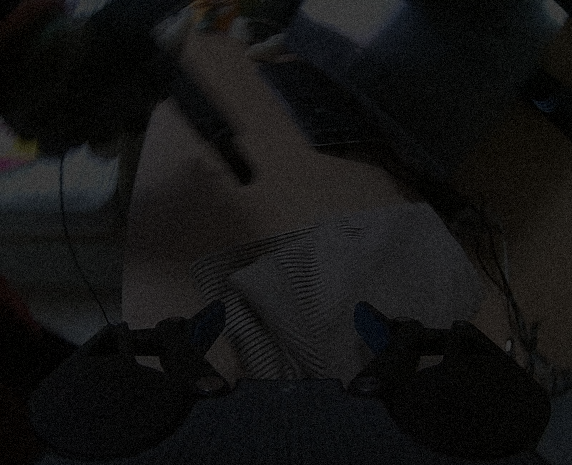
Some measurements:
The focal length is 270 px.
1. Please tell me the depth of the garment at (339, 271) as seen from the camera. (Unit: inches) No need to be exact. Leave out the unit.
9
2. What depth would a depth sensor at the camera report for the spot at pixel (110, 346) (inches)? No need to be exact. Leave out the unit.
3
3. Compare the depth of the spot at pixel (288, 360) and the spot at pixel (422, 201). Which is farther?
spot at pixel (422, 201)
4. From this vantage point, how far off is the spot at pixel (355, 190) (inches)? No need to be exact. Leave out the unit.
15
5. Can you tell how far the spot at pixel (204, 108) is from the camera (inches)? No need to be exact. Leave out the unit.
6
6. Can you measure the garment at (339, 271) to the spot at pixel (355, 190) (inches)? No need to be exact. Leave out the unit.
8
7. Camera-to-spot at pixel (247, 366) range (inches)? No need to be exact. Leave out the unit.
7
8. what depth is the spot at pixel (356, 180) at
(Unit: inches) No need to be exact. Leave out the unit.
16
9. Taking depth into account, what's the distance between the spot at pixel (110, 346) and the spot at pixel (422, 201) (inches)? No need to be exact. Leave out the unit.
19
